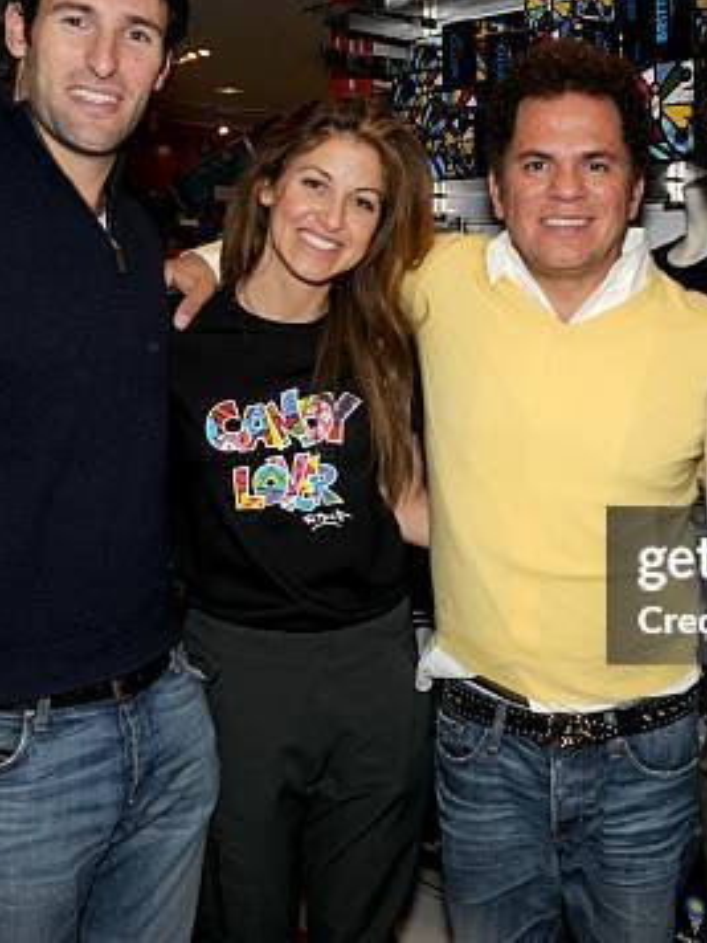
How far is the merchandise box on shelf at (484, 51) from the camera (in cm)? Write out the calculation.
Edge pixels: (440, 43), (529, 43)
Physical size ~ 22.7 cm
Apparent size = 529 - 440 = 89 px
Focal length ~ 1230 px
Distance = focal length * physical size / apparent size = 1230 * 22.7 / 89 = 313.7 cm
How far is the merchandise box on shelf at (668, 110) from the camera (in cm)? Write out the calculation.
Edge pixels: (666, 61), (677, 160)
Physical size ~ 21.6 cm
Apparent size = sqrt((677 - 666)**2 + (160 - 61)**2) = 100 px
Distance = focal length * physical size / apparent size = 1230 * 21.6 / 100 = 265.7 cm
